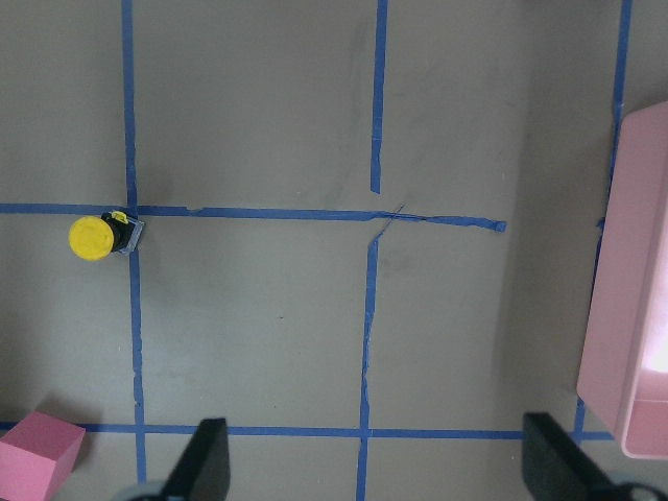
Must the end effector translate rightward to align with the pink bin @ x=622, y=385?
Yes.
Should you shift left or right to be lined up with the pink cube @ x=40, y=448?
Left.
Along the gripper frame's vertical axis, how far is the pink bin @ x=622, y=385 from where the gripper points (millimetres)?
Down: 90 millimetres.
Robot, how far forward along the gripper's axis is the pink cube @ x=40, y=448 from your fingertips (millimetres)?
286 millimetres.
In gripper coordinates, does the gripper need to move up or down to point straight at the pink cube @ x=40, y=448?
Down.
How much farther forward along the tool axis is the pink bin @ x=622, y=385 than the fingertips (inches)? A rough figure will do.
10 inches.
